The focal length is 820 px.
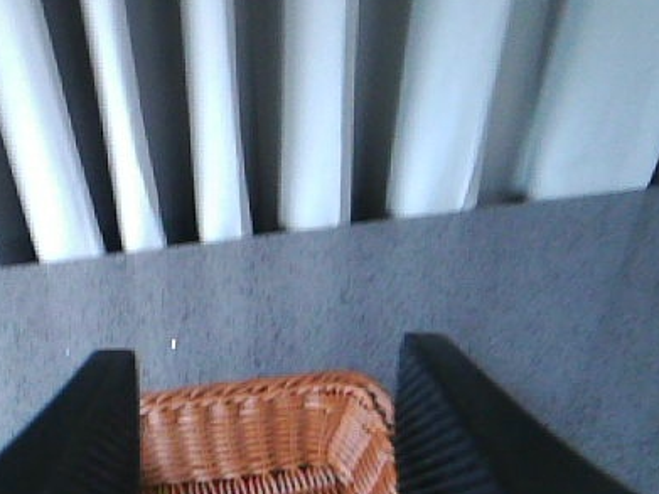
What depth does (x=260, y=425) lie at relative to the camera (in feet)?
1.89

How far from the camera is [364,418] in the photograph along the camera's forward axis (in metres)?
0.57

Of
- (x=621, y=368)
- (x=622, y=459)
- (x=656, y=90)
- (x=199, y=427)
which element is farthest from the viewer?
(x=656, y=90)

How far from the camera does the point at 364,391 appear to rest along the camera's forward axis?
1.873ft

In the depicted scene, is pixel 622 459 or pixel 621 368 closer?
pixel 622 459

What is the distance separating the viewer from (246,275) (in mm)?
736

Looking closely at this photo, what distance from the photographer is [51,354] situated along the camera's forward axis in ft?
2.21

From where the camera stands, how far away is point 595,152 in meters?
0.78

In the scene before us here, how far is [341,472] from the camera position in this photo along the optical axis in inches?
23.01

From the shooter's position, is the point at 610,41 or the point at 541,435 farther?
the point at 610,41

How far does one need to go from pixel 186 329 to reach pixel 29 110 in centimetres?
21.8

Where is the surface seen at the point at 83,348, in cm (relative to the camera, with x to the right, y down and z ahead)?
(-20.2, 8.3, 67.8)

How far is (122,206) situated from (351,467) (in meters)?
0.31

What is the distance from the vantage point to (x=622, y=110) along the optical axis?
74.0 cm

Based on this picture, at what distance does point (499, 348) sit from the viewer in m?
0.69

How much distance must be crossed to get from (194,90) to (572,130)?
34.7 cm

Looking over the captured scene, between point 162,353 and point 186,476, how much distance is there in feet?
0.41

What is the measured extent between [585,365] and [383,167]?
0.24 m

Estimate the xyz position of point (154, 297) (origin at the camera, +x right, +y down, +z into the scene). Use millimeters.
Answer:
(-152, 44, 717)

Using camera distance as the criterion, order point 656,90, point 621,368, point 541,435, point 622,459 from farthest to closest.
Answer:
1. point 656,90
2. point 621,368
3. point 622,459
4. point 541,435

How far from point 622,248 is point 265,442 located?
0.39 meters

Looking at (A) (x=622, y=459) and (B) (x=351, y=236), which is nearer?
(A) (x=622, y=459)

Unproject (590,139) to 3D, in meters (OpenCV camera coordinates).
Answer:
(0.238, -0.099, 0.766)
